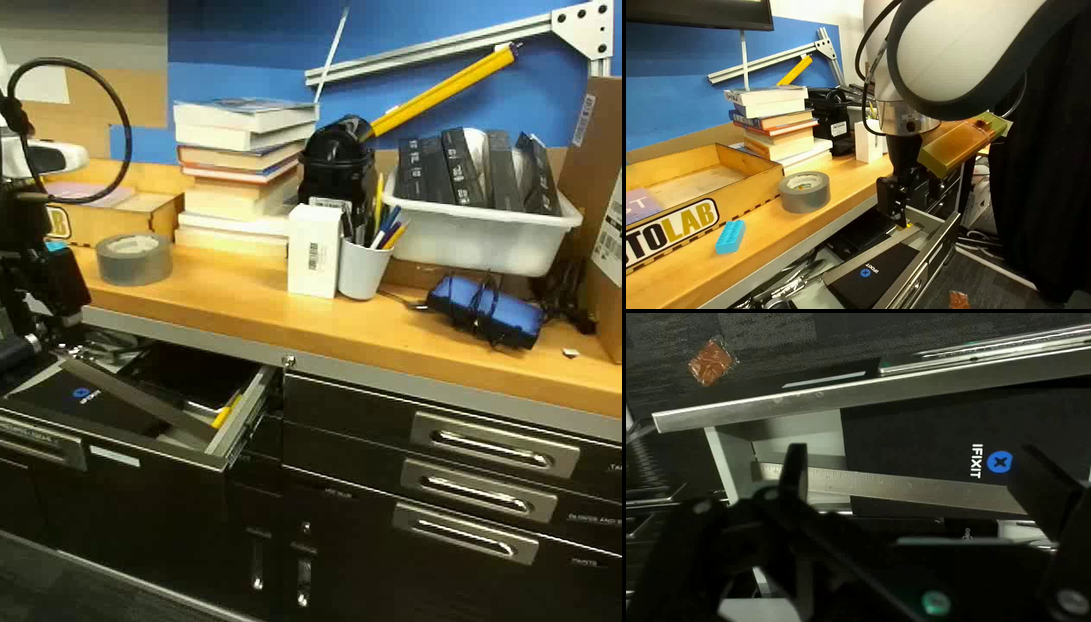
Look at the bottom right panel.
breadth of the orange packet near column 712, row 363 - 105mm
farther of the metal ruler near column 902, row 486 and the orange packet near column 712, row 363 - The orange packet
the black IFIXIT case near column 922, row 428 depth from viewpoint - 316mm
